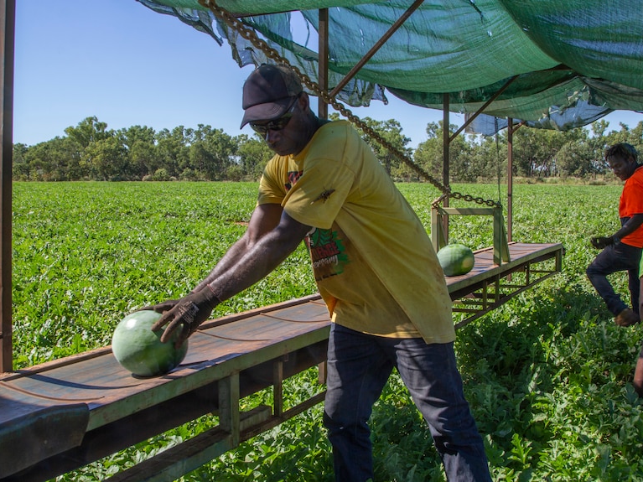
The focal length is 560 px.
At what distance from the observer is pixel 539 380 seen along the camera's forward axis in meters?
4.65

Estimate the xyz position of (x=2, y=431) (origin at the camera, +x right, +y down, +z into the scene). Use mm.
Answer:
(-954, 570, 1652)

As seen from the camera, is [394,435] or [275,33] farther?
[275,33]

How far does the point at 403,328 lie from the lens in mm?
2576

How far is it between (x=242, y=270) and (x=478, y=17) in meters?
3.87

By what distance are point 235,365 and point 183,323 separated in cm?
41

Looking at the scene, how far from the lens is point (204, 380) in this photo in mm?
2362

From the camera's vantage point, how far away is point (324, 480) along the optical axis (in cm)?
309

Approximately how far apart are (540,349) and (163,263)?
22.0 feet

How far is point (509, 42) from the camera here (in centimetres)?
536

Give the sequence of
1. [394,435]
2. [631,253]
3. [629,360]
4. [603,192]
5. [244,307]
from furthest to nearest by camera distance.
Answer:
[603,192] > [244,307] > [631,253] > [629,360] > [394,435]

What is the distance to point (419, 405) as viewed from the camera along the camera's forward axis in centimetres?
263

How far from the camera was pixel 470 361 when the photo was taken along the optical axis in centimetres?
541

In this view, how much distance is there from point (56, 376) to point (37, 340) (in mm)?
3649

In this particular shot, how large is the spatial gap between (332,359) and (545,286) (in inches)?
267

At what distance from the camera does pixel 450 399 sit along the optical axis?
2.54 m

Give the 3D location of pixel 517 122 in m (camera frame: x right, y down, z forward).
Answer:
(3.47, -2.09, 10.01)

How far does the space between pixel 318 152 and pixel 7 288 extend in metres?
1.50

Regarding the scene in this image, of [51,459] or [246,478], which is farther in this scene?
[246,478]

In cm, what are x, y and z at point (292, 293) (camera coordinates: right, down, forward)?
(-38, 69, 731)

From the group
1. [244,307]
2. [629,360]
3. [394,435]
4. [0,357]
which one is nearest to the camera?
[0,357]

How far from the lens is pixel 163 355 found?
2361 millimetres

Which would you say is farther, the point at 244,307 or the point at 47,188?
the point at 47,188
